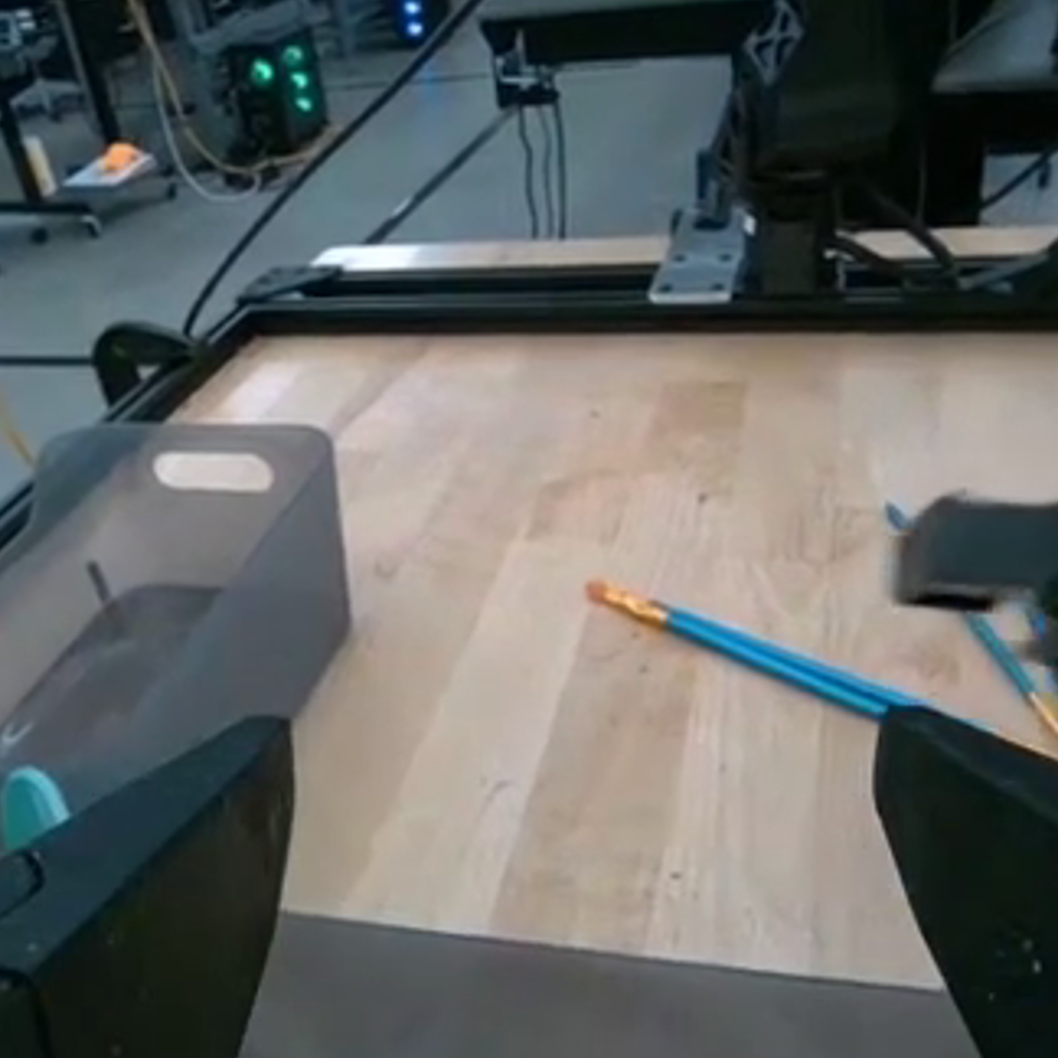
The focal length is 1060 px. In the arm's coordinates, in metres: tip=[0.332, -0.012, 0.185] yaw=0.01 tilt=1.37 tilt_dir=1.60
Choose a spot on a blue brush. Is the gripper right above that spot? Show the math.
Blue brush: pixel (814, 667)
Going straight down, the gripper lands: below the picture
Offset right in the picture ~ 0.095 m
Offset up in the picture ~ 0.224 m
Picture right, in the arm's axes = (cos(yaw), sin(yaw)) = (cos(0.01), sin(0.01)) = (1.000, 0.010)
Picture up, in the arm's axes = (-sin(yaw), cos(yaw)) = (-0.010, 1.000)
Move = offset right * picture right + offset up * picture up = 0.095 * (1.000, 0.010) + 0.224 * (-0.010, 1.000) = (0.093, 0.225) m
Target = tip + move = (0.332, -0.012) + (0.093, 0.225) = (0.425, 0.213) m
Distance to move = sqrt(0.093**2 + 0.225**2) = 0.243 m
Lined up (within 0.02 m)? 0.243 >= 0.02, so no
